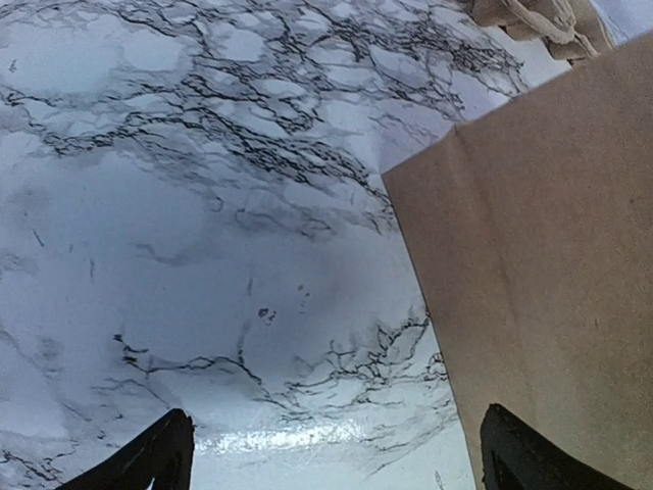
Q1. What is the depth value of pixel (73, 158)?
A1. 116 mm

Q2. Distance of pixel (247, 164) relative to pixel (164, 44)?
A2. 77 mm

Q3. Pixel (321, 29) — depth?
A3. 162 mm

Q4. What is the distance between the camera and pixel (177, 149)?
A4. 133 mm

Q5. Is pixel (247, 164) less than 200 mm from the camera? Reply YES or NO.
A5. YES

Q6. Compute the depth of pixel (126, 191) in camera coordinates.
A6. 124 mm

